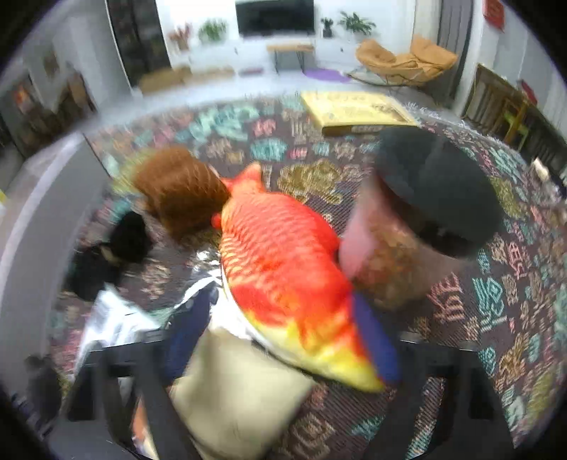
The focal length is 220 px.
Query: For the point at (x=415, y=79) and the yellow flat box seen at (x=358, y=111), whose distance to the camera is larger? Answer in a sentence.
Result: In terms of distance to the camera, between the point at (x=415, y=79) and the yellow flat box seen at (x=358, y=111) the larger belongs to the point at (x=415, y=79).
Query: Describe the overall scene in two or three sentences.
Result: A table with a dark floral covering holds a cluttered mix of items, including a bright red-orange and yellow object in the middle, a brown lumpy object, a dark-topped cylindrical object and a flat yellow item. Dark, blurry gripper parts show at the bottom of the view. The blurred background shows a room with plants, a dark screen and a tan chair.
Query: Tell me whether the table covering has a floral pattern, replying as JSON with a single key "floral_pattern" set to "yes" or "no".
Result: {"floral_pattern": "yes"}
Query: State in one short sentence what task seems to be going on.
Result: A gripper seems to be reaching toward objects on a cluttered table, perhaps to pick one up.
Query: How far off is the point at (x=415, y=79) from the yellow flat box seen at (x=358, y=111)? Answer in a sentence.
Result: Measured point to point, the yellow flat box seen at (x=358, y=111) and the point at (x=415, y=79) are 66 inches apart.
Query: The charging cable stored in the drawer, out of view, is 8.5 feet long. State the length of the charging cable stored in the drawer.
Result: 8.5 feet
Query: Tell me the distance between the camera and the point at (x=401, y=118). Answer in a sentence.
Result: The point at (x=401, y=118) sits 12 inches from the camera.
